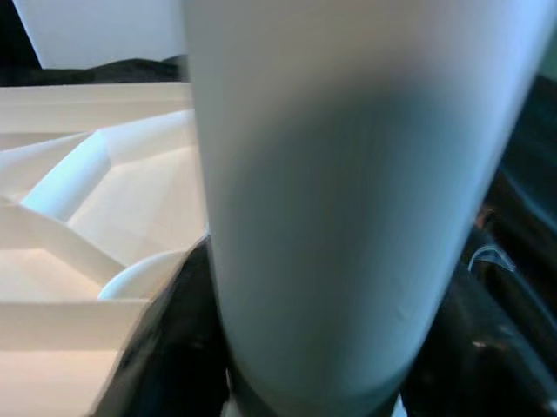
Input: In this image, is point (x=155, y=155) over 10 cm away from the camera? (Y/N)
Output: Y.
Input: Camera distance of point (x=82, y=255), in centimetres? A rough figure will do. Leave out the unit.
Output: 17
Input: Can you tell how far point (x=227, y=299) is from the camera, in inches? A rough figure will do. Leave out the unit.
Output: 2
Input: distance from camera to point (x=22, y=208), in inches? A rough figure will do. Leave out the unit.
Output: 8
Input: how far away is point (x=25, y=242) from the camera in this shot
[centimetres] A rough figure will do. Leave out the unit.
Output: 18
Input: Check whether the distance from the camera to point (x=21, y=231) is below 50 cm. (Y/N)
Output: Y.
